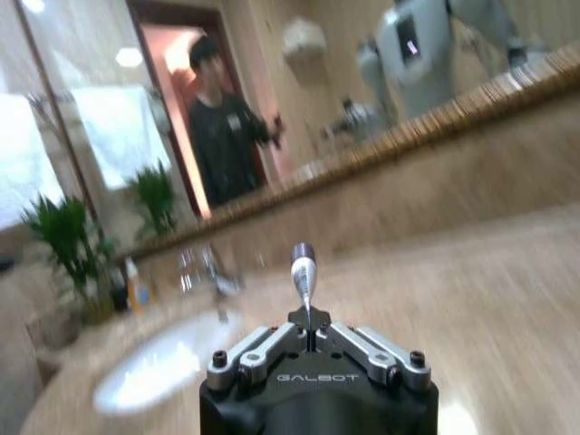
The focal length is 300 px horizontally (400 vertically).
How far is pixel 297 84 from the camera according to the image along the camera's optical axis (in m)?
2.739

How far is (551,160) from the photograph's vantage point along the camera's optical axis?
0.417m

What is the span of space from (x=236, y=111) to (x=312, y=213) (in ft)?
4.314

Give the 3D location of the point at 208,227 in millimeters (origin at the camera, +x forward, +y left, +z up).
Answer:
(952, 272, -10)

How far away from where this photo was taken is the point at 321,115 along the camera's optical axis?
2947 mm

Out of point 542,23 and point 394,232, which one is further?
point 542,23

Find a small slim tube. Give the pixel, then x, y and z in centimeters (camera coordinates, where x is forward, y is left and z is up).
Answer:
[302, 273], at (24.1, -0.7, -3.0)

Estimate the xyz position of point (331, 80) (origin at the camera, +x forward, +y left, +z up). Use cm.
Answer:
(312.0, -40.4, 114.0)

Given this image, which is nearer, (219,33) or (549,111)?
(549,111)

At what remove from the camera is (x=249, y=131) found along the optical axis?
6.215ft

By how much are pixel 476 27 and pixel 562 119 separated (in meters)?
0.942

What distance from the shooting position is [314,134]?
110.22 inches

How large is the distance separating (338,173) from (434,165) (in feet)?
0.588

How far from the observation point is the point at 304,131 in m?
2.709

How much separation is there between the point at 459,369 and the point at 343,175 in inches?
13.81

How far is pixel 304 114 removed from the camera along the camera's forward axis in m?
2.750

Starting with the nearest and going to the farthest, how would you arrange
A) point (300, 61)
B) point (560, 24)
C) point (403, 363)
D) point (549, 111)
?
point (403, 363), point (549, 111), point (560, 24), point (300, 61)

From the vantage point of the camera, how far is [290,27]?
2.779 meters
